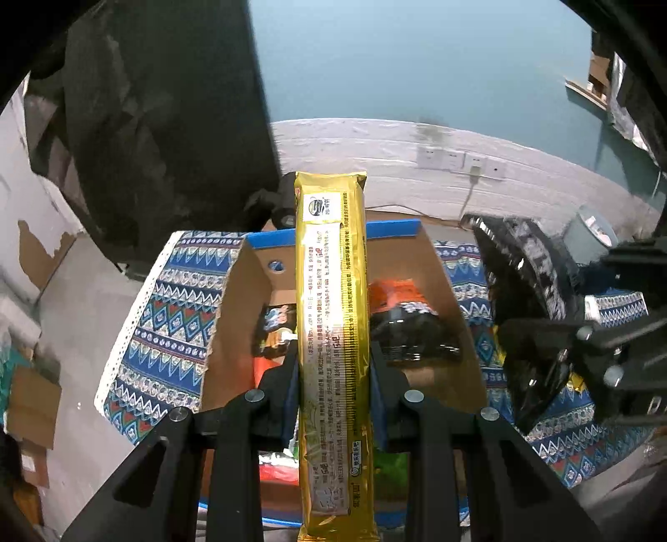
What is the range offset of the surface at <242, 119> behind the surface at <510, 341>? 49.5 cm.
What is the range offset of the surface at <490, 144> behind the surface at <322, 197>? 53.1 cm.
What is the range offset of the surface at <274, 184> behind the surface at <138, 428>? 61.4 cm.
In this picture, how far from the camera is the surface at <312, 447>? 8.9 cm.
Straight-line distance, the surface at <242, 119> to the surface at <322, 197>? 66.9 cm.
